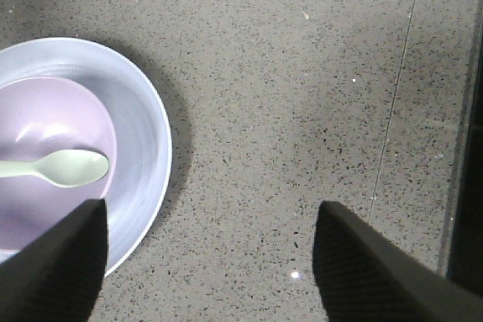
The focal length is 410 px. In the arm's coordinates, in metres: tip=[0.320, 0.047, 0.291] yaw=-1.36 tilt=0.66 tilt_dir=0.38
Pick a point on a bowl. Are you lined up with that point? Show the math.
Bowl: at (86, 63)
Going straight down, the gripper lands at: (243, 240)
Error right in the image: about -0.145 m
Error up in the image: about 0.157 m
Image right, in the arm's axes = (cos(yaw), sin(yaw)) = (cos(-1.36), sin(-1.36)) = (0.209, -0.978)
Image up, in the arm's axes = (-sin(yaw), cos(yaw)) = (0.978, 0.209)
Move = error right * image right + error up * image up = -0.145 * (0.209, -0.978) + 0.157 * (0.978, 0.209) = (0.123, 0.175) m
Target = tip + move = (0.320, 0.047) + (0.123, 0.175) = (0.443, 0.222) m
Length of the move = sqrt(0.123^2 + 0.175^2) = 0.214 m
Lined up (within 0.02 m)? 0.214 >= 0.02, so no
